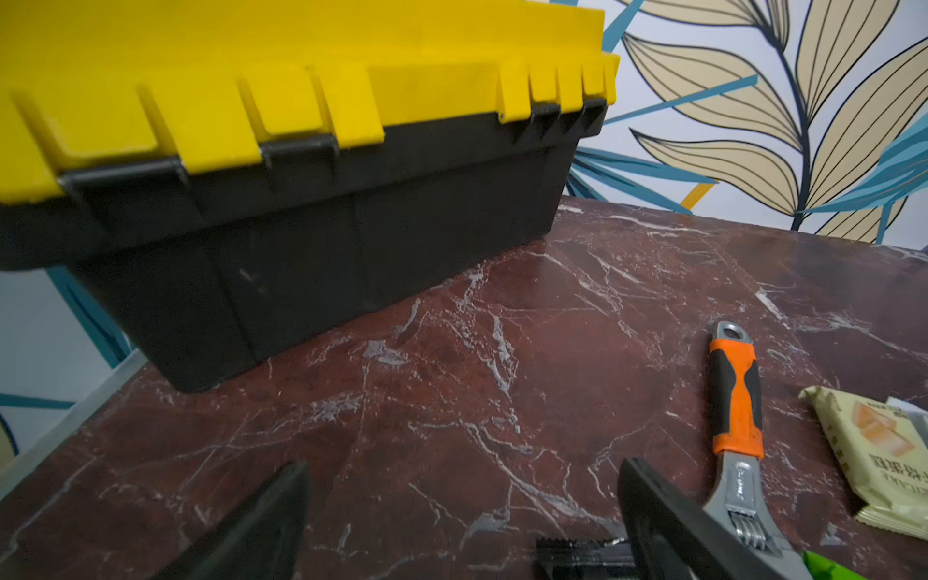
To be in line with the wrench at (736, 397), the fingertips should slide 17.4 cm to the right.
The fingertips would come level with the wrench at (736, 397) after a forward move of 9.2 cm.
